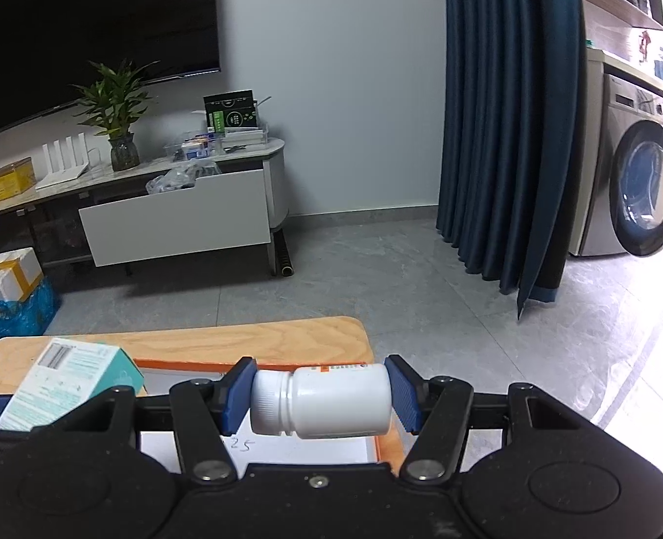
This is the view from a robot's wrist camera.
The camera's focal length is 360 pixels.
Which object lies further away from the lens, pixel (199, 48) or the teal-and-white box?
pixel (199, 48)
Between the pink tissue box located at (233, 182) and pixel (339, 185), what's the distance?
no pink tissue box visible
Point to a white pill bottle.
(326, 404)
